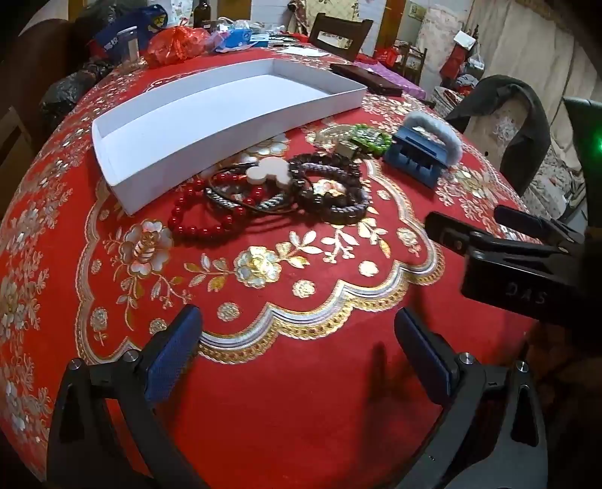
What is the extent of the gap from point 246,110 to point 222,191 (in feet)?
0.490

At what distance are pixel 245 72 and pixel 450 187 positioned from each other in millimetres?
374

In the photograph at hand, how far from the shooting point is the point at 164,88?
241 mm

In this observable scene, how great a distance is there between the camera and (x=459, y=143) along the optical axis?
20.1 centimetres

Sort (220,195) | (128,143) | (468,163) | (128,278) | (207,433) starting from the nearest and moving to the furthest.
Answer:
(207,433), (128,278), (220,195), (128,143), (468,163)

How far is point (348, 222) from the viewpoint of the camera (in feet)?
0.544

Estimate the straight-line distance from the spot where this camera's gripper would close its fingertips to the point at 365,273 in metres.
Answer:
0.049

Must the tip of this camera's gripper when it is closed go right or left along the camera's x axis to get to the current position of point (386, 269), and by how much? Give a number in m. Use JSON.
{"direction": "right", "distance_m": 0.060}

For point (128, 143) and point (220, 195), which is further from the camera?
point (128, 143)

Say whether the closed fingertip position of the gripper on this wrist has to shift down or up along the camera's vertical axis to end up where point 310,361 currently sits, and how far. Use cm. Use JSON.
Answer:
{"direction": "down", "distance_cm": 2.6}

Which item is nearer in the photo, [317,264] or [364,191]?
[317,264]

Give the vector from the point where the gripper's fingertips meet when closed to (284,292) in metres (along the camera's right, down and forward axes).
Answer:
(-0.007, -0.008, 0.002)

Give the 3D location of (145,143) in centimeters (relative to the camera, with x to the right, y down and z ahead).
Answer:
(-16.9, -11.5, 19.9)

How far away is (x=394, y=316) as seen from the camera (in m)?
0.131

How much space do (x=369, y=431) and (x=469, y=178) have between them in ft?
1.001

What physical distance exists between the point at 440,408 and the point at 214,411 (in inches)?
5.25

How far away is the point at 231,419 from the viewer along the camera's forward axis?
0.090 m

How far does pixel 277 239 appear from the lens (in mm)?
152

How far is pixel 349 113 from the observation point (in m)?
0.275

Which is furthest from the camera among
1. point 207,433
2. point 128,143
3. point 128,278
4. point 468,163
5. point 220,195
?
point 468,163

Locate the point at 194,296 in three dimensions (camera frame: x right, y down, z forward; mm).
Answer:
(-61, 29, 124)

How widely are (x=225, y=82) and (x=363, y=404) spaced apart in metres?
0.447

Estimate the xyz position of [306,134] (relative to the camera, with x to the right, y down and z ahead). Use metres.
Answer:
(0.009, -0.119, 0.228)

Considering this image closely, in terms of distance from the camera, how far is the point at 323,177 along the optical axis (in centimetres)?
19.0

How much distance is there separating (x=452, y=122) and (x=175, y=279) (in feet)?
4.883

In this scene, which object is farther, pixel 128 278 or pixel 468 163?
pixel 468 163

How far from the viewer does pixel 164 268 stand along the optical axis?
0.431 feet
